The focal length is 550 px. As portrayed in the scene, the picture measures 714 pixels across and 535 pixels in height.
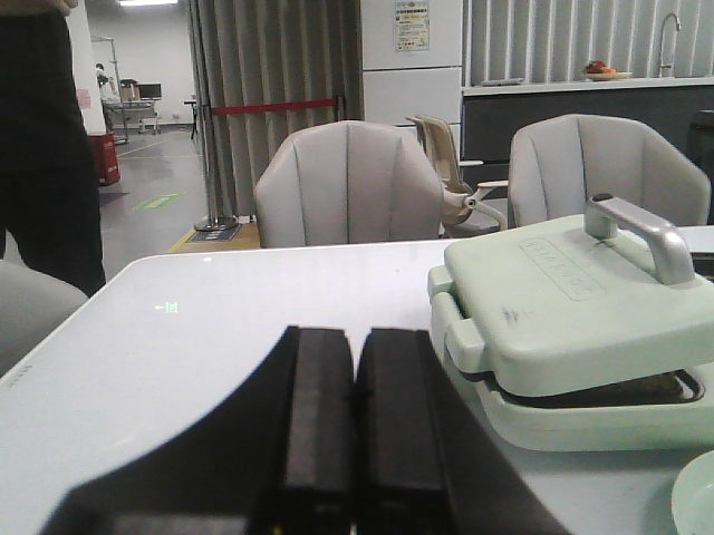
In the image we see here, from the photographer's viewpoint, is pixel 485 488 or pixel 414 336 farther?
pixel 414 336

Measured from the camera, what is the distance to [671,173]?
1.333 meters

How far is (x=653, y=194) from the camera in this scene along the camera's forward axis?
53.63 inches

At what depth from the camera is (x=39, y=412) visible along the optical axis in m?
0.491

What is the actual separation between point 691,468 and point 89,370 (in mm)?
531

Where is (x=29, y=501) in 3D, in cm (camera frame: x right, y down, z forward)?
(-23.0, 18.1, 38.4)

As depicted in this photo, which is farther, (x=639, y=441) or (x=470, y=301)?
(x=470, y=301)

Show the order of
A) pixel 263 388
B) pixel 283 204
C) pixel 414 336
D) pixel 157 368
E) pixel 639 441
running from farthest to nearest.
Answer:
pixel 283 204, pixel 157 368, pixel 639 441, pixel 414 336, pixel 263 388

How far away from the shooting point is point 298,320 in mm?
658

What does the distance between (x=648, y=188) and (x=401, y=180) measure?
24.15 inches

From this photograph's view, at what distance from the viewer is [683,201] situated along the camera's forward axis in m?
1.318

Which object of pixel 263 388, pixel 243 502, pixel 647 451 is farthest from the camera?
pixel 647 451

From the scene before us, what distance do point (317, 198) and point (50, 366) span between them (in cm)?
97.8

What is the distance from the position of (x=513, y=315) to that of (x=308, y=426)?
13.32 inches

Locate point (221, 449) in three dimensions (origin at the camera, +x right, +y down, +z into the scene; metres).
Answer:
(-0.018, 0.027, 0.072)

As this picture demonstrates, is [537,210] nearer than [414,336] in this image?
No

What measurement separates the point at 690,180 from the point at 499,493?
1.467m

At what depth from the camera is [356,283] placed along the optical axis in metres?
0.771

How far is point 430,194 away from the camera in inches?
54.76

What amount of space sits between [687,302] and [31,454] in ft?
1.634

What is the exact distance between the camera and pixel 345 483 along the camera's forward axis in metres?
0.073

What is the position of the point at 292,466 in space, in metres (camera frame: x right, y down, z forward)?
(-0.009, 0.031, 0.076)

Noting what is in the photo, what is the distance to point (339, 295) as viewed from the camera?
0.731 m
